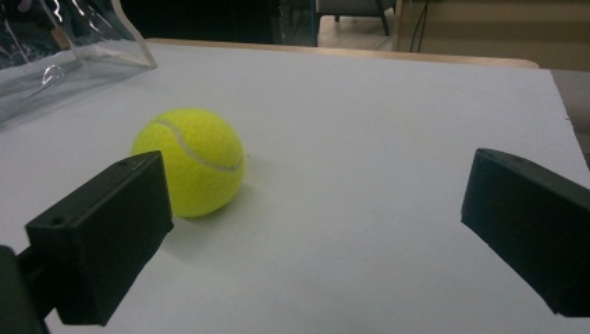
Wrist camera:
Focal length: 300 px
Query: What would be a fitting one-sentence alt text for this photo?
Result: A yellow-green tennis ball sits on a white tabletop between two dark gripper fingers.
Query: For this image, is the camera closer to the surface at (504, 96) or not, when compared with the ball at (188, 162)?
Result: no
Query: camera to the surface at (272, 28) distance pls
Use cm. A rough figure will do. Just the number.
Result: 147
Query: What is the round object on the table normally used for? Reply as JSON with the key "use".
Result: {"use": "playing tennis"}
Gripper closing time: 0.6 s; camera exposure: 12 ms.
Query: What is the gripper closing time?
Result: The gripper closing time is 0.6 s.
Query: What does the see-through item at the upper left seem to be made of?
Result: It seems to be made of clear plastic.
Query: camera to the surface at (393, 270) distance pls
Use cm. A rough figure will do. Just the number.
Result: 15
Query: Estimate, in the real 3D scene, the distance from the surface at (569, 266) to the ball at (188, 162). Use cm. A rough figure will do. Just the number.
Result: 15
